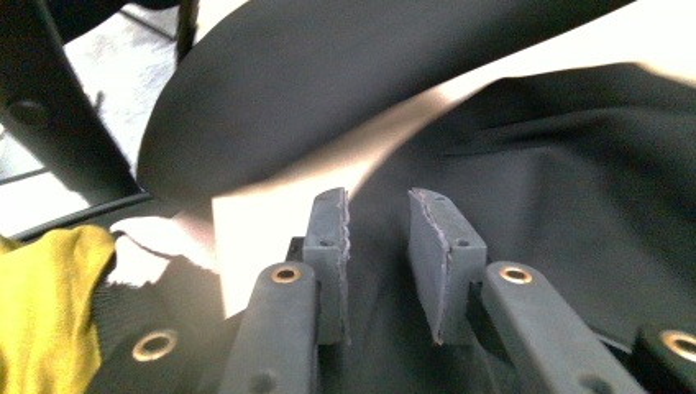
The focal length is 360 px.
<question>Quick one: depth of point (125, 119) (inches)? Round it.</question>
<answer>46</answer>
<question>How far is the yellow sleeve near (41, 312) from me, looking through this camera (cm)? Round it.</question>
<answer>17</answer>
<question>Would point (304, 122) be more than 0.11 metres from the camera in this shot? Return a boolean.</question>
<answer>true</answer>
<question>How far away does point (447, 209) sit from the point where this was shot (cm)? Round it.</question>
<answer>9</answer>
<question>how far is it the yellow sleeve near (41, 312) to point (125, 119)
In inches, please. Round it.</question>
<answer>48</answer>
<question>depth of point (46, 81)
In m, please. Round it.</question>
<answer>0.26</answer>
